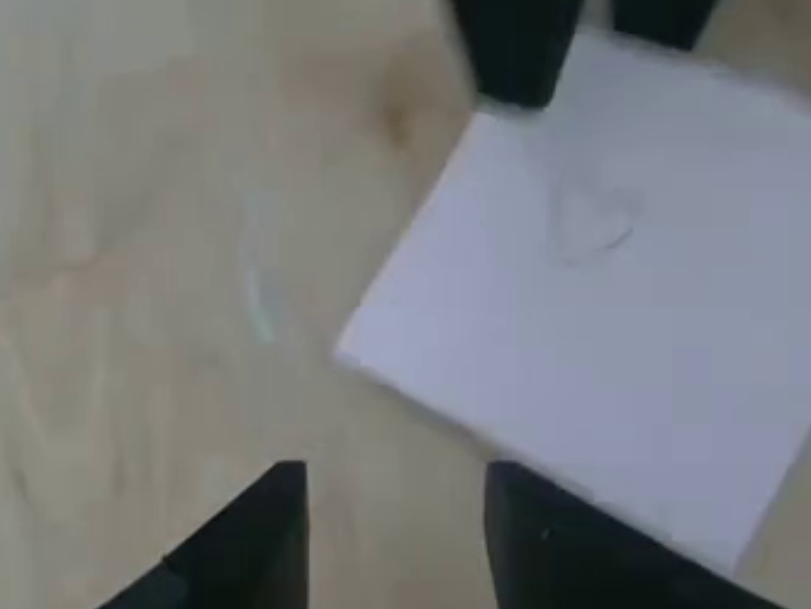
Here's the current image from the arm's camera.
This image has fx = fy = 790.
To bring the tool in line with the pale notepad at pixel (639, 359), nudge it right.
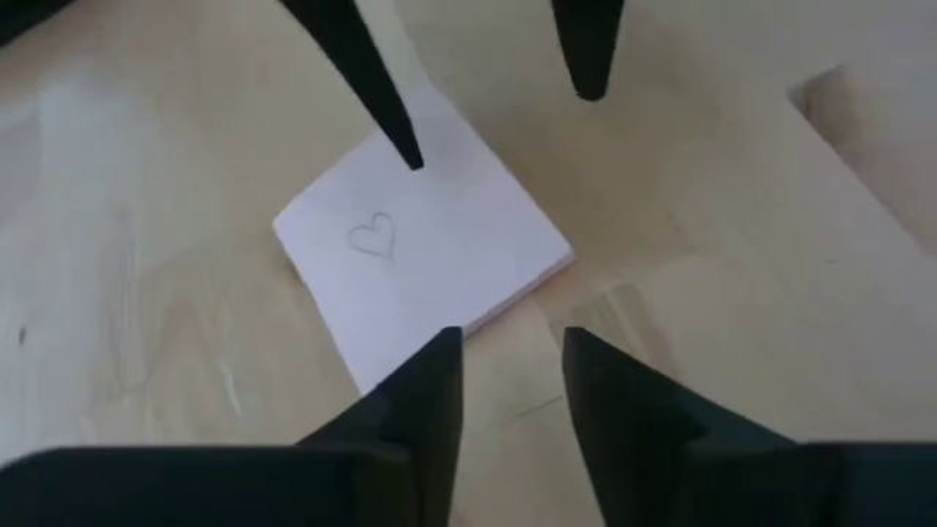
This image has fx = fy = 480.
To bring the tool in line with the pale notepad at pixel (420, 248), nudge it left.
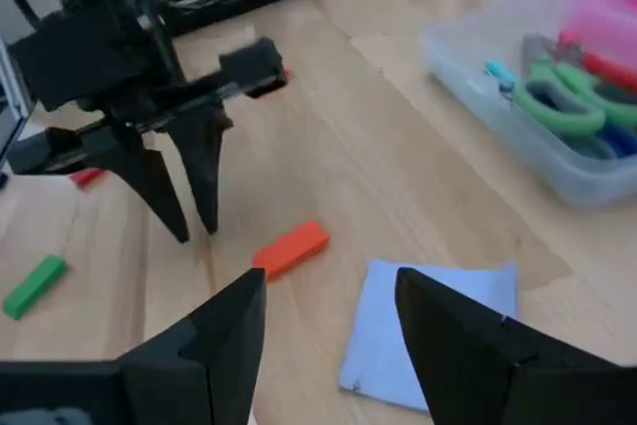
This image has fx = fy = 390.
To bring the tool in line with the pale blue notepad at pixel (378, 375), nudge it right.
